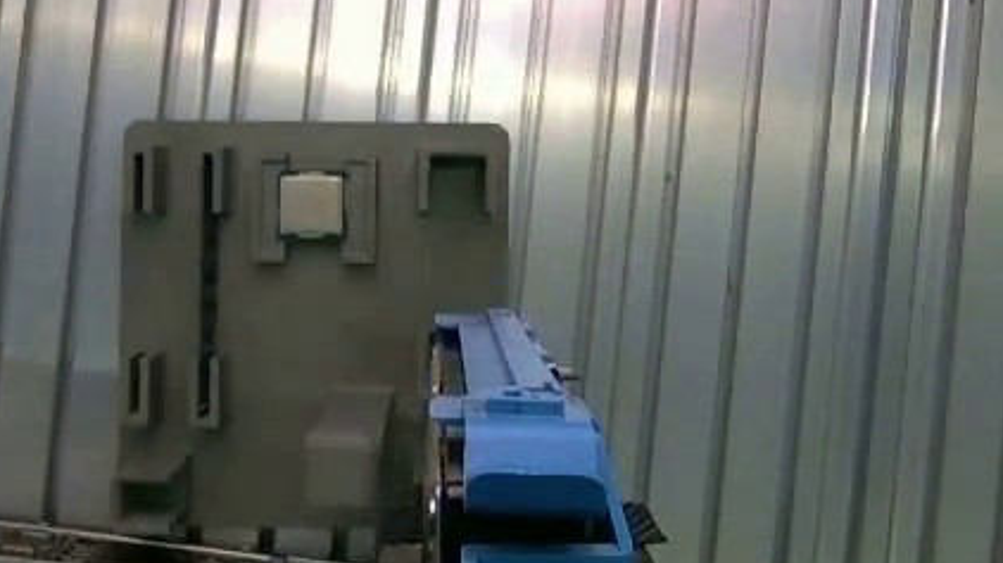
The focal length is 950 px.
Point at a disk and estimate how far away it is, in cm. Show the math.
Pixel: (500, 412)
Opposite edges: (429, 524), (628, 524)
Size in pixels = 628 - 429 = 199 px
Physical size ≈ 2.7 cm
Depth = focal length × physical size / size in pixels = 950 × 2.7 / 199 = 12.9 cm
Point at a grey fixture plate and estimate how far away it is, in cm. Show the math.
Pixel: (314, 317)
Opposite edges: (308, 553), (317, 123)
Size in pixels = √((317 - 308)² + (553 - 123)²) = 430 px
Physical size ≈ 23.3 cm
Depth = focal length × physical size / size in pixels = 950 × 23.3 / 430 = 51.5 cm
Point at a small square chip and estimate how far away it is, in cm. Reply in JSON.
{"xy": [312, 207], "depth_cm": 49.4}
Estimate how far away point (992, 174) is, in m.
0.516
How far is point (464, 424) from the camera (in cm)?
13.8
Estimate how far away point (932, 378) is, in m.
0.512
